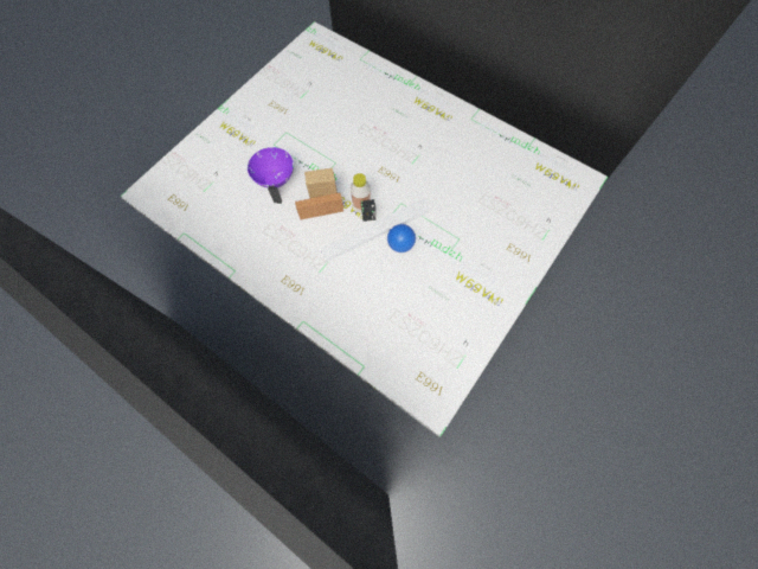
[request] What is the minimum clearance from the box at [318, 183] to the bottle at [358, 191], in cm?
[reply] roughly 3.2 cm
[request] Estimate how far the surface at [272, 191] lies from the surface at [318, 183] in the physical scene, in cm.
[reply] roughly 12.3 cm
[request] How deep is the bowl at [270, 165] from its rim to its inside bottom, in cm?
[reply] roughly 5.2 cm
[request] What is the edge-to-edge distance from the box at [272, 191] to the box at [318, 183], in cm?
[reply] roughly 7.1 cm
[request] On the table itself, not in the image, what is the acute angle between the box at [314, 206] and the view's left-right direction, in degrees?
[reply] roughly 12°
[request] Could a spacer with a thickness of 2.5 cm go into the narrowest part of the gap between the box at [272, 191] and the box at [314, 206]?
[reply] yes
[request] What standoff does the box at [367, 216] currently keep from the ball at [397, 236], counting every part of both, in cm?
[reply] roughly 5.5 cm
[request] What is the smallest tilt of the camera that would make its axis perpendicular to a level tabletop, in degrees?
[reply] roughly 22°
